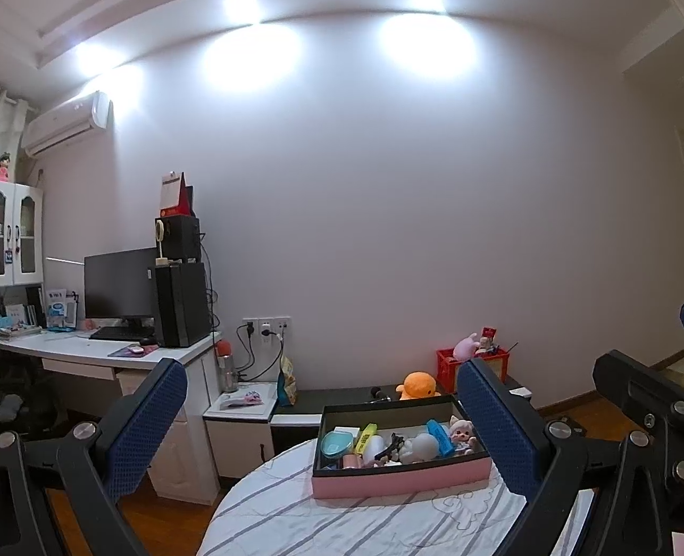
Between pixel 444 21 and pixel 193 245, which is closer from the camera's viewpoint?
pixel 193 245

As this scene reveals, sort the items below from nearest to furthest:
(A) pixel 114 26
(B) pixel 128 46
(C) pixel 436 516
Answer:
(C) pixel 436 516
(A) pixel 114 26
(B) pixel 128 46

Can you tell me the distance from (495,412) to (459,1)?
2.286 m

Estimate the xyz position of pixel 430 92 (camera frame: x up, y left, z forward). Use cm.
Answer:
(101.3, -50.4, 155.7)

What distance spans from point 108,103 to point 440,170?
2.126 m

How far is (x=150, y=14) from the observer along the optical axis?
1164 mm

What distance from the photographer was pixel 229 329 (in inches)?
62.92

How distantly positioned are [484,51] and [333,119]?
1.115 meters

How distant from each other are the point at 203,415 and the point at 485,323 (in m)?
1.441

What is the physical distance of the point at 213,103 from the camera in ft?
5.082

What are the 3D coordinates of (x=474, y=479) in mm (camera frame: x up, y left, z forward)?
(-317, -213, 417)

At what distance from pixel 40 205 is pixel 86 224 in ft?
1.844

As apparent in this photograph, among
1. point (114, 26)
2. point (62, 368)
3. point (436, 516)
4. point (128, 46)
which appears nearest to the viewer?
point (436, 516)

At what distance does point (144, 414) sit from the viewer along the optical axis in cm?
7.7

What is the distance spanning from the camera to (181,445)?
3.579ft

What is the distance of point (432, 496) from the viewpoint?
1.309 feet

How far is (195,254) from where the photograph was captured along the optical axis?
143.1cm

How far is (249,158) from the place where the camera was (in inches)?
61.58

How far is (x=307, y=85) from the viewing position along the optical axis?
5.087ft

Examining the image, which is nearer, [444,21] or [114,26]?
[114,26]

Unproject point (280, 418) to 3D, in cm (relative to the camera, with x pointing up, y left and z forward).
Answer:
(-60.2, 25.2, 128.8)

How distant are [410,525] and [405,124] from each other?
66.29 inches
